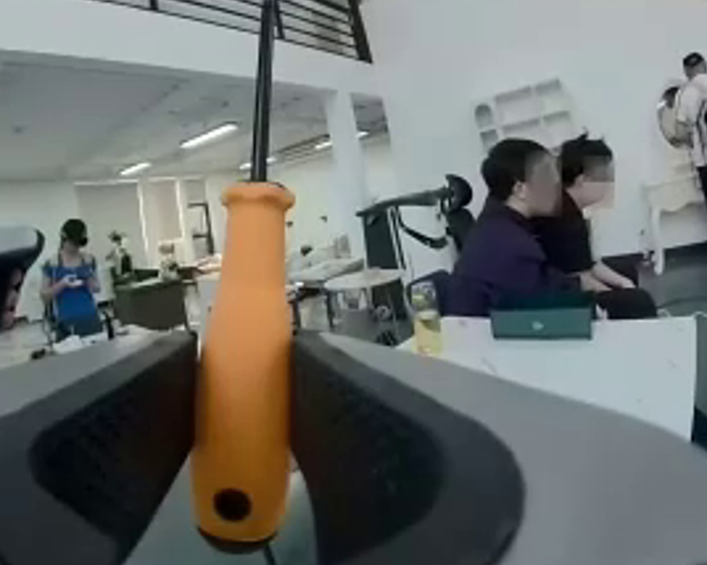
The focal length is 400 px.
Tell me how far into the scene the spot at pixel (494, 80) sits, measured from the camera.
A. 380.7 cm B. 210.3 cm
A.
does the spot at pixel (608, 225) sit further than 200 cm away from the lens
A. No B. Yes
B.
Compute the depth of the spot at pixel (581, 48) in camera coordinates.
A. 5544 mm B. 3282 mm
B.
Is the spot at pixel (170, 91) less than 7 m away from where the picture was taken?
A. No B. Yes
B.
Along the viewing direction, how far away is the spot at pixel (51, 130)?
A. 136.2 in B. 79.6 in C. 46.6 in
A.
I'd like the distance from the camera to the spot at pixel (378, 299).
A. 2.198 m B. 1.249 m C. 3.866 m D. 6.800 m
C.
